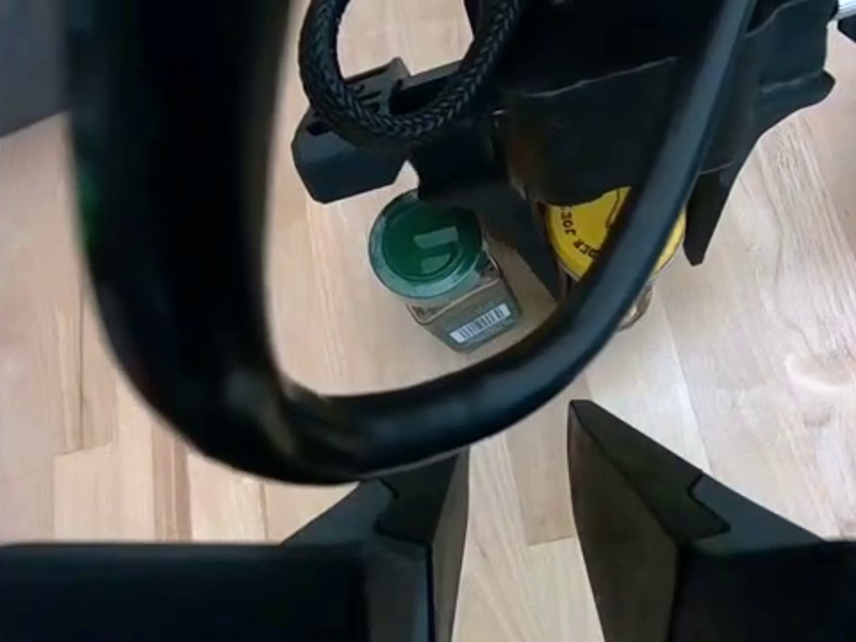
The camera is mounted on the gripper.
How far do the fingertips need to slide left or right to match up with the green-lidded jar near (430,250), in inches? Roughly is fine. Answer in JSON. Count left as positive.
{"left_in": 1}
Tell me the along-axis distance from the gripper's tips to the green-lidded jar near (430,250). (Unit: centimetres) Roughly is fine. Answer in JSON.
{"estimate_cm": 12}
